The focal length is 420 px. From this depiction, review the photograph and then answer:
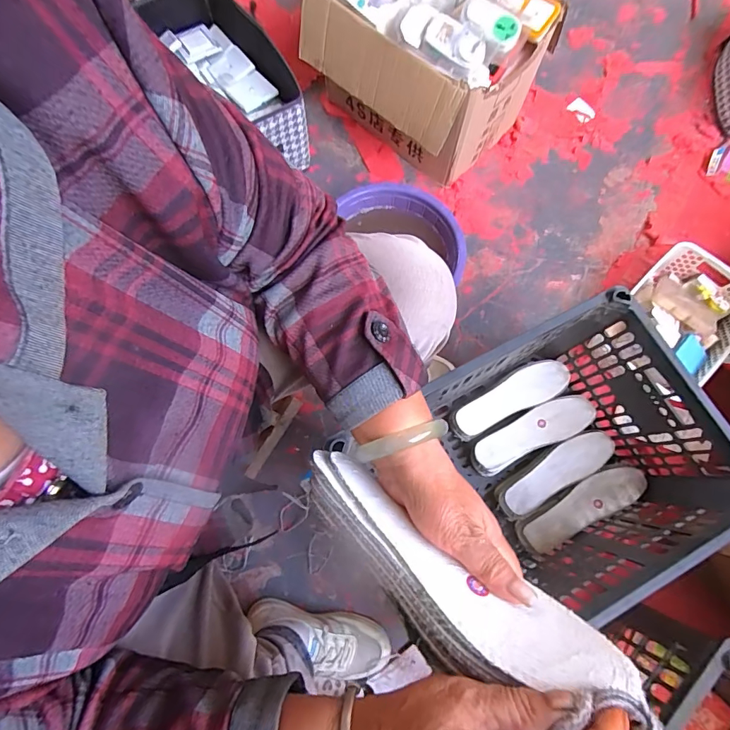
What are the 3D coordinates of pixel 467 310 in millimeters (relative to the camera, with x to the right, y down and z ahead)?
(221, -118, 899)

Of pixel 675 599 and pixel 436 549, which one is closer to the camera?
pixel 436 549

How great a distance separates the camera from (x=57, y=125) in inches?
6.32

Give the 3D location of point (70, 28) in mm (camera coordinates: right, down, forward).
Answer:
(-113, -129, 160)

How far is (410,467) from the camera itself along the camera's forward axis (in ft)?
0.994

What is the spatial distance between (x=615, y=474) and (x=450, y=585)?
0.615 meters

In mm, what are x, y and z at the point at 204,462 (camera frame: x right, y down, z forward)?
(-109, 66, 283)

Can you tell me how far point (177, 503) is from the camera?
0.260 m

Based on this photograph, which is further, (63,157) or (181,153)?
(181,153)

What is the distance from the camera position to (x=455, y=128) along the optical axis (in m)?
0.821

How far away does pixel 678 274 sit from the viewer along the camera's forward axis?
0.874m

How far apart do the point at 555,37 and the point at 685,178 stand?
45.9 centimetres

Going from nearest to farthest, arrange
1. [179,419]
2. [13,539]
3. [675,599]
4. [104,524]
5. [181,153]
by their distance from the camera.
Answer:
[13,539], [181,153], [104,524], [179,419], [675,599]

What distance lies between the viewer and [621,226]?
957 mm

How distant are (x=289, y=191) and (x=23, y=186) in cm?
16.6

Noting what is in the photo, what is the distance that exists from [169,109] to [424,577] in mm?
294

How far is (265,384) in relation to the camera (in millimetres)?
471

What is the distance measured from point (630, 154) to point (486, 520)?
1102mm

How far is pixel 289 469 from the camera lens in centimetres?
80.5

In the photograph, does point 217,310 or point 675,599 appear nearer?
point 217,310

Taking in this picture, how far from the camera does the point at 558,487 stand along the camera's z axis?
29.45 inches

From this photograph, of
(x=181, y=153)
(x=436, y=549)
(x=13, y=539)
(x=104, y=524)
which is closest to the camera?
(x=13, y=539)

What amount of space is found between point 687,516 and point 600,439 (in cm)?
18.6
